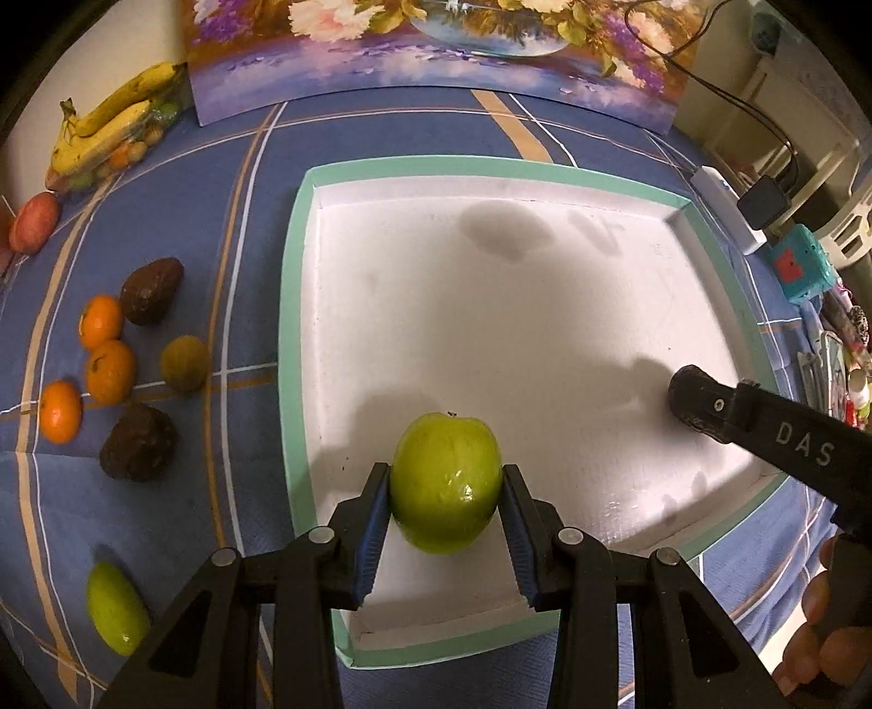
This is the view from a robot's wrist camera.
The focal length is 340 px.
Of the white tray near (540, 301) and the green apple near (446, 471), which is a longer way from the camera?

The farther one is the white tray.

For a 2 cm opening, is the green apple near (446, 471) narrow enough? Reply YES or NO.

NO

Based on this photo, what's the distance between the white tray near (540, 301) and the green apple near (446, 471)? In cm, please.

Somewhere around 11.2 cm.

